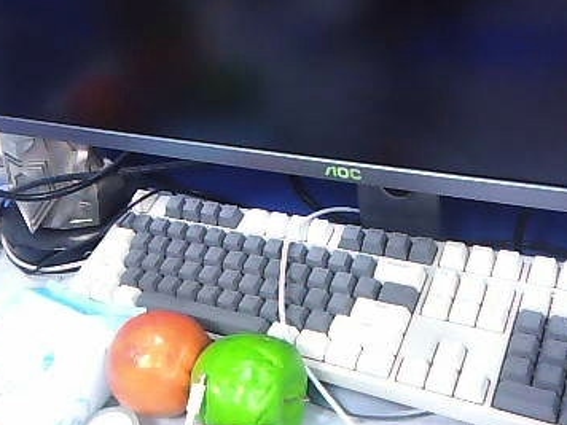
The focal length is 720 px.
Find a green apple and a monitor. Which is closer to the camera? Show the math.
Green apple: at (255, 387), depth: about 45.9 cm
Monitor: at (504, 24), depth: about 34.5 cm
Comparison: 34.5 < 45.9
Answer: monitor
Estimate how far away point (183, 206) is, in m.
0.662
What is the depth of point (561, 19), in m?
0.333
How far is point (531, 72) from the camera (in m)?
0.355
